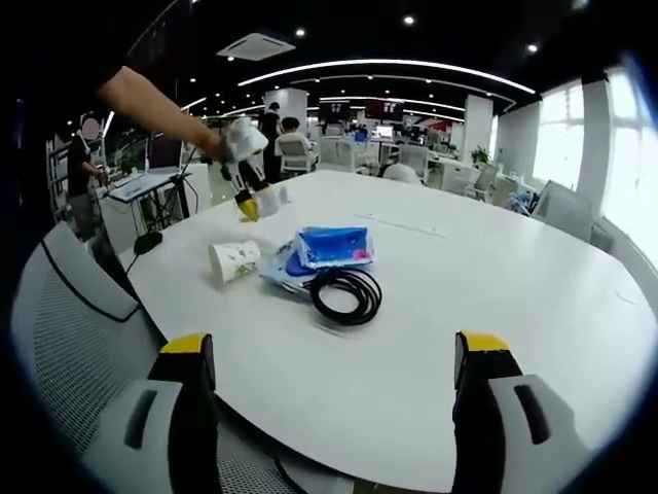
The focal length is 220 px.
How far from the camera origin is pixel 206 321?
0.889ft

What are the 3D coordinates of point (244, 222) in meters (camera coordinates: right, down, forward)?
(-0.257, -0.058, 0.586)

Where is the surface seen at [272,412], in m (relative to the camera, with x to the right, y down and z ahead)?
(-0.064, 0.178, 0.171)

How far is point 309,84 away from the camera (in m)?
4.919

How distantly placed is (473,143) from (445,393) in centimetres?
571.2

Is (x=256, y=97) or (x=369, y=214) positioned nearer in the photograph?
(x=369, y=214)

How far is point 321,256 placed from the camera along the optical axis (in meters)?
0.402

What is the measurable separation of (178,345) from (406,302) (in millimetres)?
326

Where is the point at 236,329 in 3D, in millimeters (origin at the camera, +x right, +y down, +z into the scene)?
(-136, 122, 268)

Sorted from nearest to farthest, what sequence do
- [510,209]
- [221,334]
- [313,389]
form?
[313,389]
[221,334]
[510,209]

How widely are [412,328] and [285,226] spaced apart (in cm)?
40.9

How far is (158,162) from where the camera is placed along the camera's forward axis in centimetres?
65.0

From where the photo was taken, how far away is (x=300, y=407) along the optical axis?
18.0 centimetres

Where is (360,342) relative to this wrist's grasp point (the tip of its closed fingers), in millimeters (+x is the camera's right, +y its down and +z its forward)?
(24, 76, 137)

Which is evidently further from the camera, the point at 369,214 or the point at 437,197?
the point at 437,197

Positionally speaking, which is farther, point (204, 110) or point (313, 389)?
point (204, 110)

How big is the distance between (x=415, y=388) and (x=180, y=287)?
0.411 meters

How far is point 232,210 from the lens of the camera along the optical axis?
0.668 meters

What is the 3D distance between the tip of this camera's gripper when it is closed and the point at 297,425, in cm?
14.2

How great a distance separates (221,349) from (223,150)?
34.5cm

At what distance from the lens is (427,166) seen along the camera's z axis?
2.776 metres

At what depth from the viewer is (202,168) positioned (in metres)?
1.794

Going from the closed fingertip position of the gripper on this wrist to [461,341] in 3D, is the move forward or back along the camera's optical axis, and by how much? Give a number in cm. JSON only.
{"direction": "back", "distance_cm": 4.5}

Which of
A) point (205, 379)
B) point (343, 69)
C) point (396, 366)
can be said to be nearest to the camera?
point (205, 379)

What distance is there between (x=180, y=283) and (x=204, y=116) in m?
6.573

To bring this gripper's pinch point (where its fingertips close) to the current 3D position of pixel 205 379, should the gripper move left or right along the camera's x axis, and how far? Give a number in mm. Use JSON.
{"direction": "left", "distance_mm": 63}

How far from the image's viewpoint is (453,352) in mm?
238
